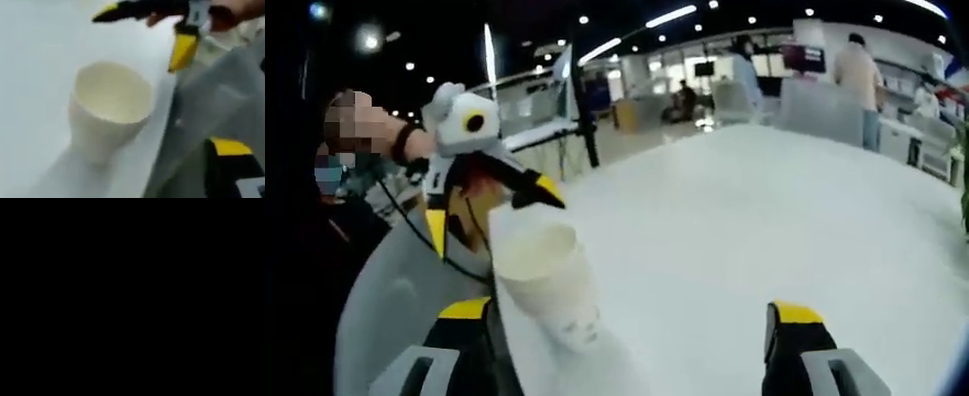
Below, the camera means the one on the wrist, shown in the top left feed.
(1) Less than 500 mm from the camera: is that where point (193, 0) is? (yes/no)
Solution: yes
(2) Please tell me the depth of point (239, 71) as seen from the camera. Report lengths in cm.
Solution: Seen from the camera, point (239, 71) lies at a depth of 26.5 cm.
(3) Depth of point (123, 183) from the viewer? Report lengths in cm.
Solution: Measured from the camera, point (123, 183) is 22.2 cm away.
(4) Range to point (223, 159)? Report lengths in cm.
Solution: The range from the camera to point (223, 159) is 9.0 cm.
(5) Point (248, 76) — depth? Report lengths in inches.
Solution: The camera is separated from point (248, 76) by 9.7 in.
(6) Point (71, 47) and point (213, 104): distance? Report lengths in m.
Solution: Measured in 3D, the distance from point (71, 47) to point (213, 104) is 0.299 m.
